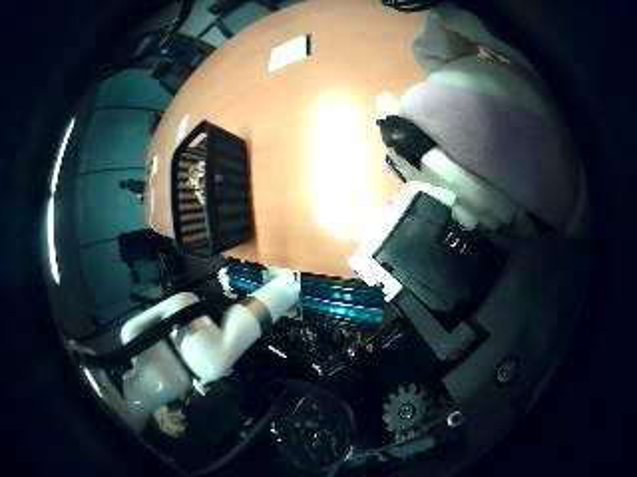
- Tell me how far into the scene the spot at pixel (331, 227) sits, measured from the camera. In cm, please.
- around 33 cm
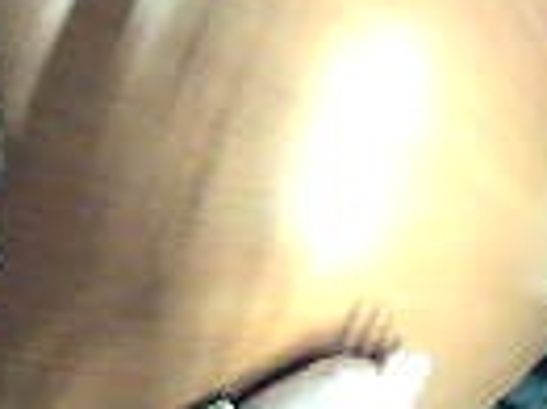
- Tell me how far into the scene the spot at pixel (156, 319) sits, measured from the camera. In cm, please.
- around 12 cm
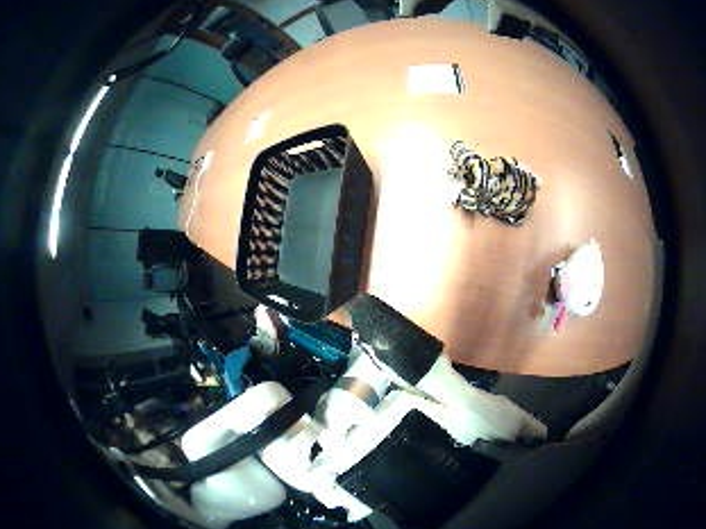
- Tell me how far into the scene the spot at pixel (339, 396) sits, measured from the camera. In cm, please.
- around 24 cm
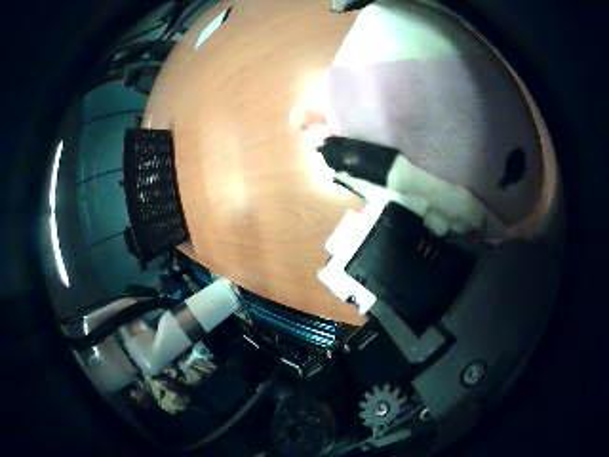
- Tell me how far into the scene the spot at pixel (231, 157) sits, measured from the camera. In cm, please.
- around 16 cm
